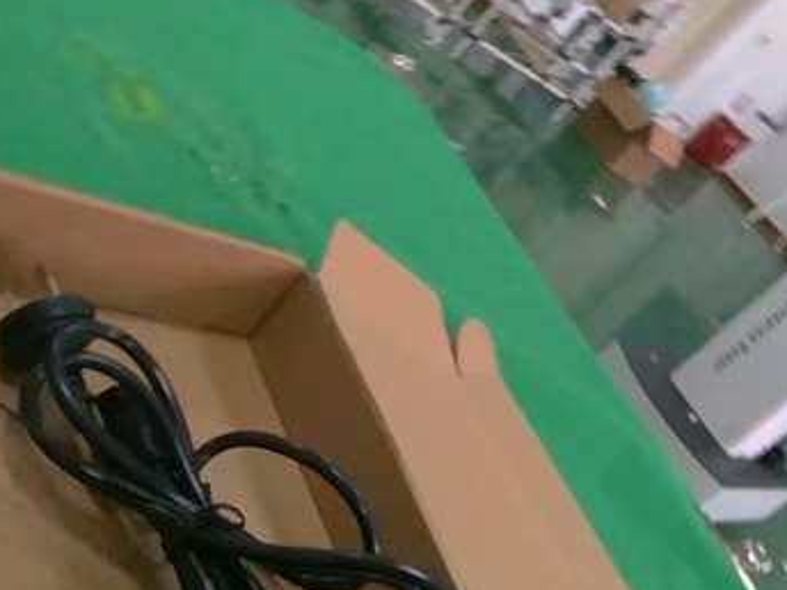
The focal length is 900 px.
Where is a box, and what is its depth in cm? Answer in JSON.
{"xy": [637, 156], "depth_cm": 549.5}
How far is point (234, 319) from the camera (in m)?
0.450
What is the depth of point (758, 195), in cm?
677.5
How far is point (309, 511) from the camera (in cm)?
40.7
